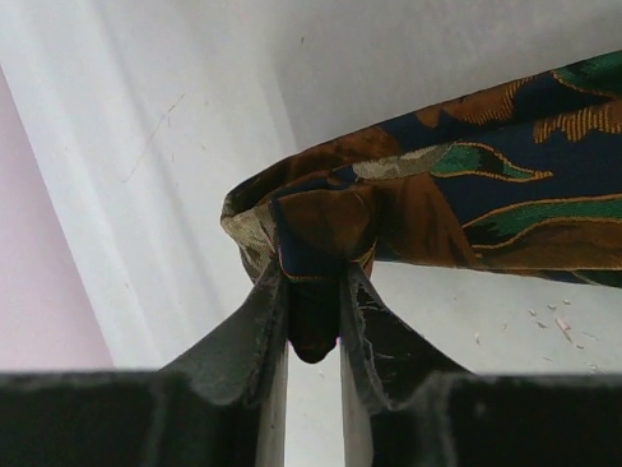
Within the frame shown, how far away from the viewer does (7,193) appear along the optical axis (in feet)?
1.980

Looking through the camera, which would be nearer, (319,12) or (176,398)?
(176,398)

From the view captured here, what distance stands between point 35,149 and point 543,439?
613 mm

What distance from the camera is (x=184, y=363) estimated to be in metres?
0.081

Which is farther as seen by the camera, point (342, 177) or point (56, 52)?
point (56, 52)

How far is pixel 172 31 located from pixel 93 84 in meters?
0.135

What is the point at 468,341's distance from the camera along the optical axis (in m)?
0.159

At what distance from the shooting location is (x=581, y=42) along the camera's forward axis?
105mm

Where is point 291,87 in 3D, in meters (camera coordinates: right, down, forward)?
(-0.007, -0.050, 0.186)

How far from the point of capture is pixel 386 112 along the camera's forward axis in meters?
0.154

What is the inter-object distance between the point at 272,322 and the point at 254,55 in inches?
4.99

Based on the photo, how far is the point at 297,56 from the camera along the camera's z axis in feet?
0.580

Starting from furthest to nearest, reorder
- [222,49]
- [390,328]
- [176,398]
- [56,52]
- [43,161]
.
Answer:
[43,161], [56,52], [222,49], [390,328], [176,398]

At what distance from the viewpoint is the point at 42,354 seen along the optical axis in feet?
1.967

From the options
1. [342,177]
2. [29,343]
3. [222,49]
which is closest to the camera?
[342,177]

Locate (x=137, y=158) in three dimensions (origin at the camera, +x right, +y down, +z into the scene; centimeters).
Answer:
(-10.4, -4.5, 32.9)

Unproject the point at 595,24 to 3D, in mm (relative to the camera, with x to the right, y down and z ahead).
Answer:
(55, -40, 102)

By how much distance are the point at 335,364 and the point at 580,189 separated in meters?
0.141

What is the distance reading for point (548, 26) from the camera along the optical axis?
10.9 cm

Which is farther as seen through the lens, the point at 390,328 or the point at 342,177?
the point at 342,177

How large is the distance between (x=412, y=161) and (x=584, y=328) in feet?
0.186

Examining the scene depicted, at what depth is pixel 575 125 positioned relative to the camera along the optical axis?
0.103m

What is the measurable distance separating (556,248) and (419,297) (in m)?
0.061
